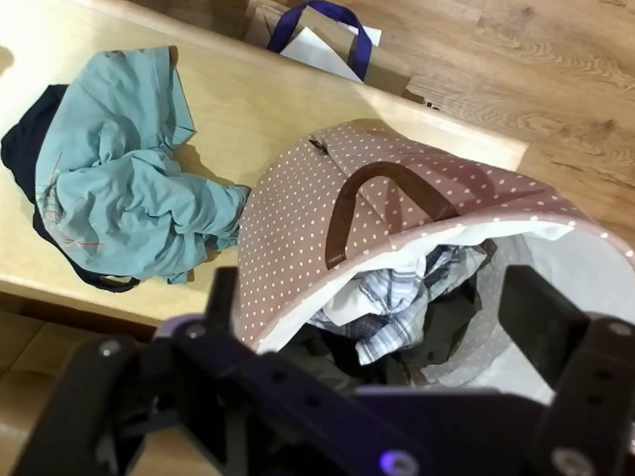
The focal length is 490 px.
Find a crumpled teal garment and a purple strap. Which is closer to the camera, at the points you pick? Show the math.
Crumpled teal garment: pixel (122, 192), depth ≈ 69.3 cm
Purple strap: pixel (362, 50), depth ≈ 94.4 cm
Comparison: 69.3 < 94.4
Closer to the camera: crumpled teal garment
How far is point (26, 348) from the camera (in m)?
1.145
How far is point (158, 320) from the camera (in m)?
0.896
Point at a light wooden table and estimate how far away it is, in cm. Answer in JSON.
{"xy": [253, 118], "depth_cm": 76.4}
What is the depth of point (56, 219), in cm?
68.6
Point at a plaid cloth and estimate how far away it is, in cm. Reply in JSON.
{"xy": [405, 323], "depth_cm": 58.6}
